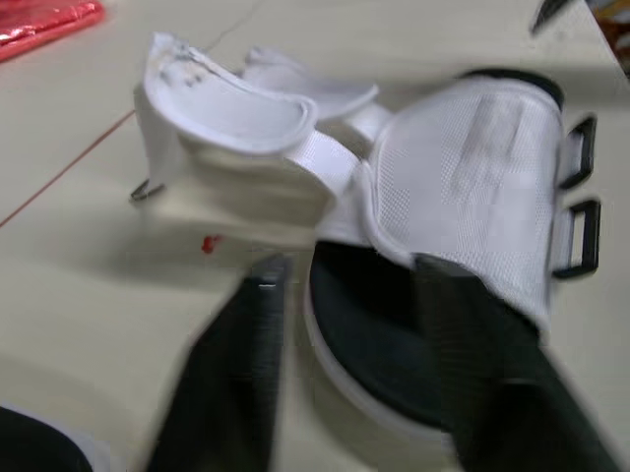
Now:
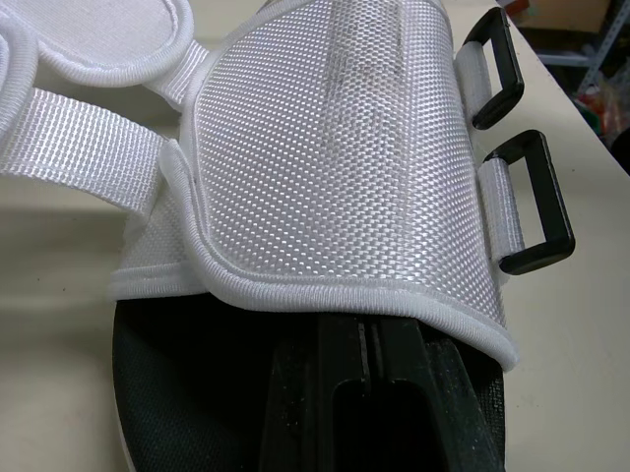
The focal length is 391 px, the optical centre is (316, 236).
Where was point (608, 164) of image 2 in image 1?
out of view
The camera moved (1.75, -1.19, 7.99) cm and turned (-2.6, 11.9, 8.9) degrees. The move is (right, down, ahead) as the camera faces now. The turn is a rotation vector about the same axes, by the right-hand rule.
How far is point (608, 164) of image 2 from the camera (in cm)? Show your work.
Same point in image 1: out of view, so can't triangulate
Estimated depth ~ 17.4 cm
